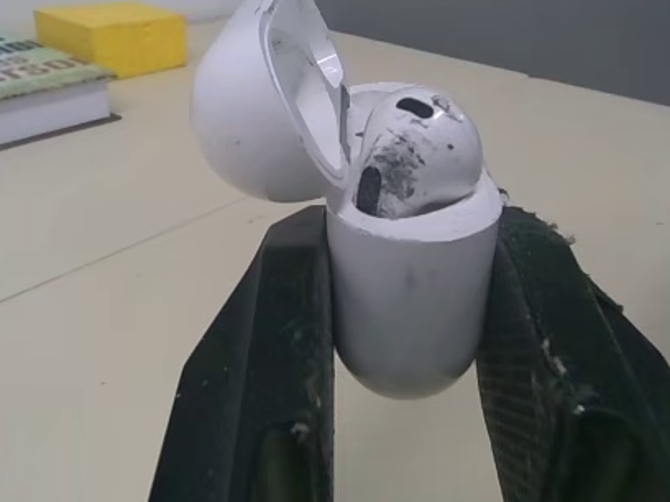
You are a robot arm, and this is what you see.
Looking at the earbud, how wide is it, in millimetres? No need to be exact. About 14 mm
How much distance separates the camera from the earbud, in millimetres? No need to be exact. About 70 mm
